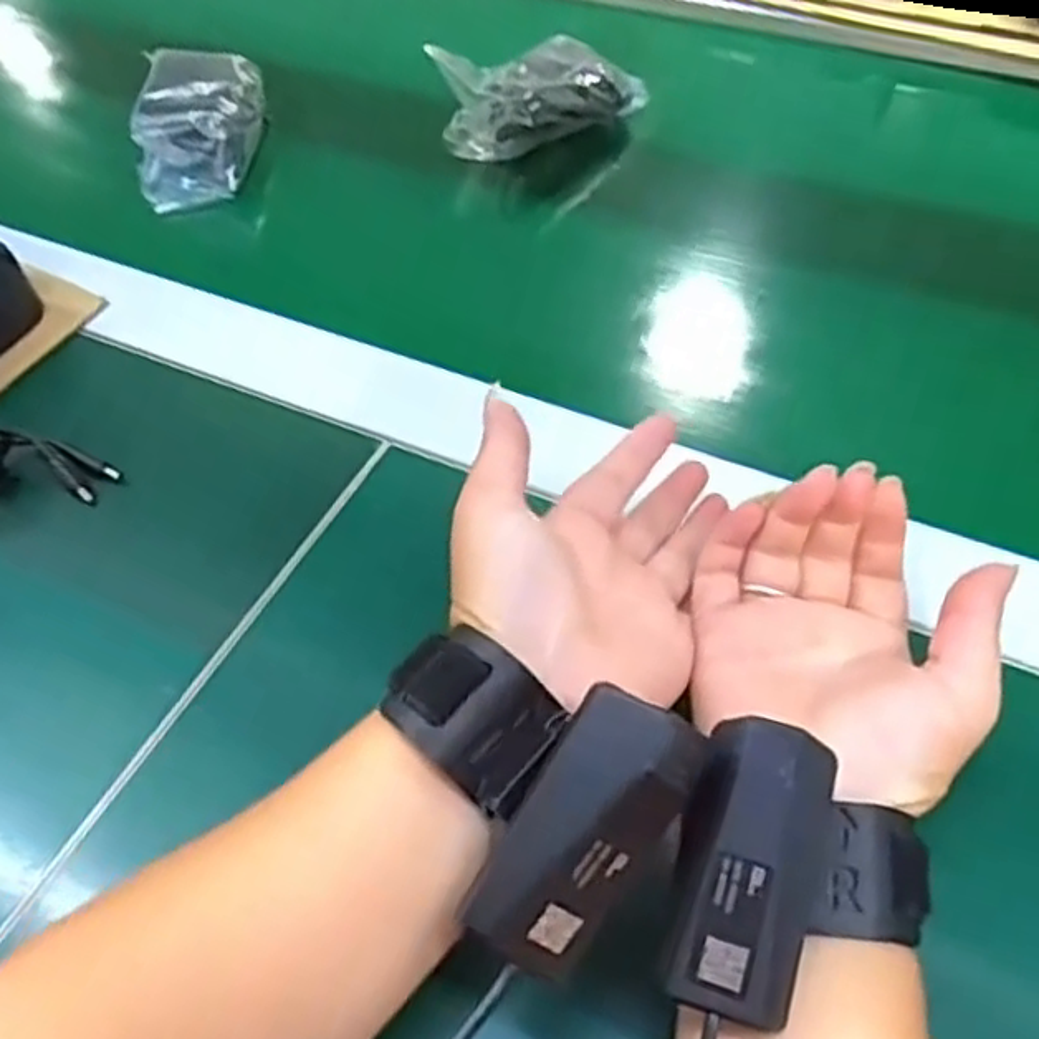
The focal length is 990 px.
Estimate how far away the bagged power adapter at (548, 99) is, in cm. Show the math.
Opposite edges: (451, 117), (648, 101)
Actual size ≈ 12.2 cm
Apparent size = √((648 - 451)² + (117 - 101)²) = 198 px
Distance = focal length × actual size / apparent size = 990 × 12.2 / 198 = 61.0 cm
